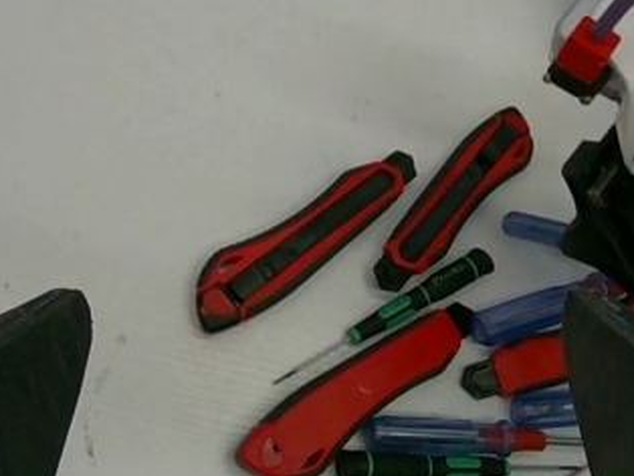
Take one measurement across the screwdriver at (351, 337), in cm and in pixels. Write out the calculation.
Real size ≈ 14.4 cm
Endpoints: (274, 383), (487, 257)
Size in pixels = √((487 − 274)² + (383 − 257)²) = 247 px
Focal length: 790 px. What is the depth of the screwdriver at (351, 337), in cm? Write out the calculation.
Depth = focal length × real size / size in pixels = 790 × 14.4 / 247 = 46.1 cm
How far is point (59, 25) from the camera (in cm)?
44.4
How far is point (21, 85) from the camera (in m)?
0.425
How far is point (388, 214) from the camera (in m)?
0.468
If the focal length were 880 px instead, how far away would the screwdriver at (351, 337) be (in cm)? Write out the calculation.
Depth = focal length × real size / size in pixels = 880 × 14.4 / 247 = 51.3 cm
